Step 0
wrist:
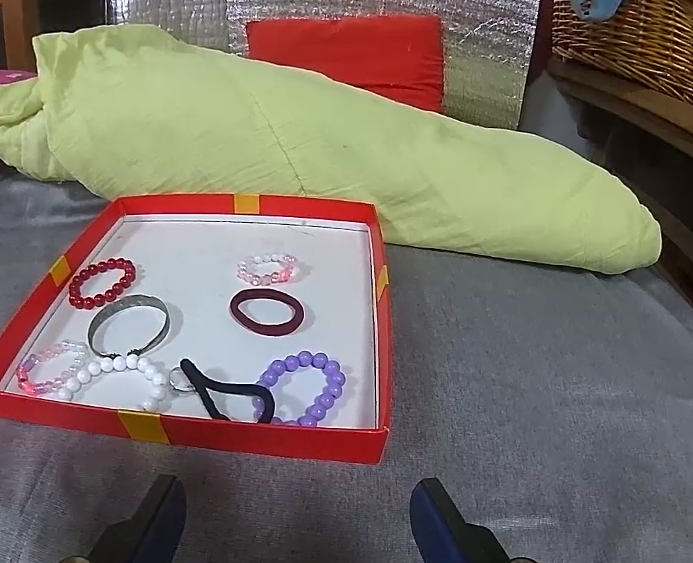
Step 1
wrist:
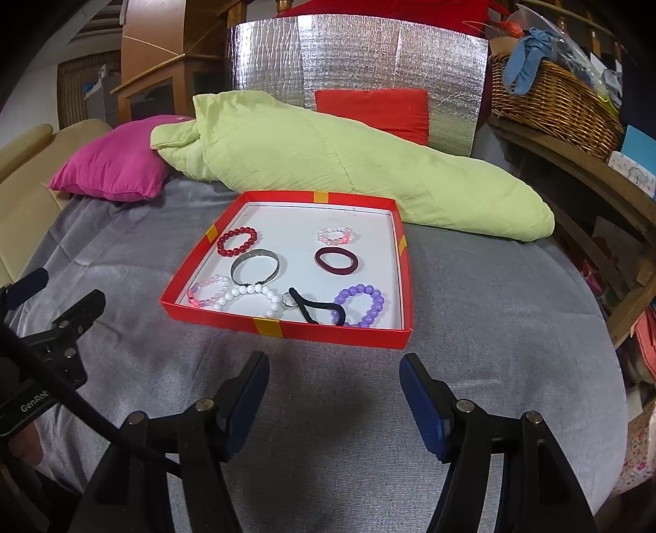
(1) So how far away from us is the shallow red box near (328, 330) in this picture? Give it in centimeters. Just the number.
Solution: 22.0
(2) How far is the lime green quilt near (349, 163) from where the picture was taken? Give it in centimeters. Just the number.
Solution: 37.8
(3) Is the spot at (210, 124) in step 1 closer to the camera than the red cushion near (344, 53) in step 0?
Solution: Yes
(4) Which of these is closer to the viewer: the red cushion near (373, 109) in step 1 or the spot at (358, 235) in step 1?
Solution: spot at (358, 235) in step 1
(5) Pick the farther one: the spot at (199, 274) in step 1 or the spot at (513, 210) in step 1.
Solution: spot at (513, 210) in step 1
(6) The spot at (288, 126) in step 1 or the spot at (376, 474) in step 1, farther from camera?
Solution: spot at (288, 126) in step 1
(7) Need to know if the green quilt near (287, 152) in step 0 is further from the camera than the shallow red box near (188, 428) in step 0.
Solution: Yes
